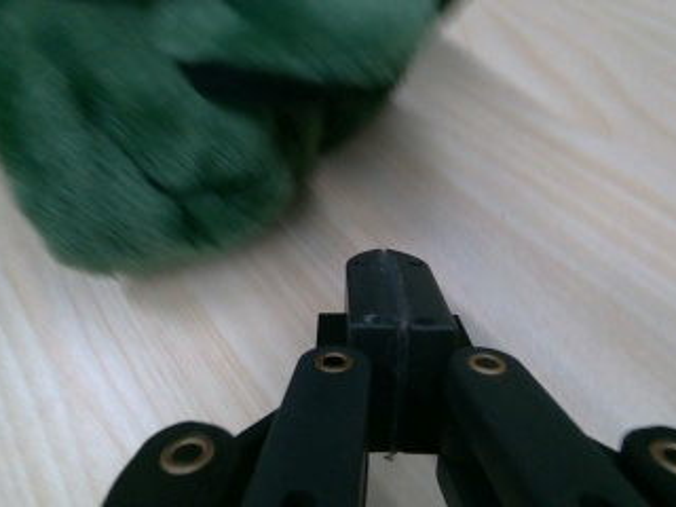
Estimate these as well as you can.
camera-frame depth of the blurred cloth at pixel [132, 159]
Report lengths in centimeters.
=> roughly 10.7 centimeters
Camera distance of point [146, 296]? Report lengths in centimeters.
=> roughly 13.0 centimeters
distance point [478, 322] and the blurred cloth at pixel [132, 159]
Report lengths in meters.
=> roughly 0.095 meters
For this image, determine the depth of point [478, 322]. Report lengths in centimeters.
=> roughly 12.0 centimeters
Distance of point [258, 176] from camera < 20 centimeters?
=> yes
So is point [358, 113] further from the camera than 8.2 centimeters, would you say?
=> yes
